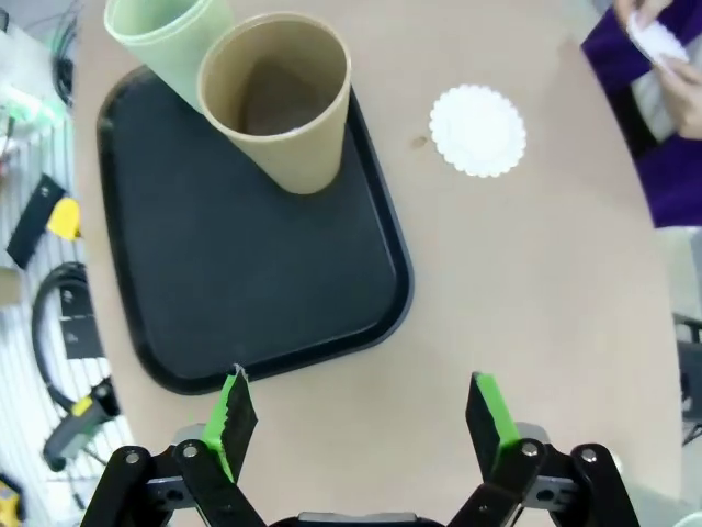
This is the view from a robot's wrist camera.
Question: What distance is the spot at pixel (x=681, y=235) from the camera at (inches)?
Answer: 49.7 inches from the camera.

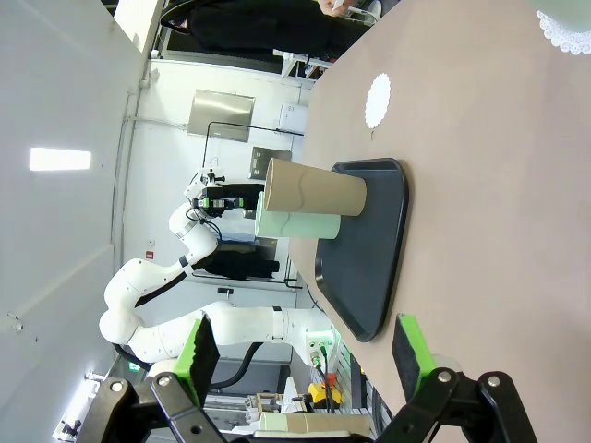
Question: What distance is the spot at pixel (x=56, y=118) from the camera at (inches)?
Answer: 81.0 inches from the camera.

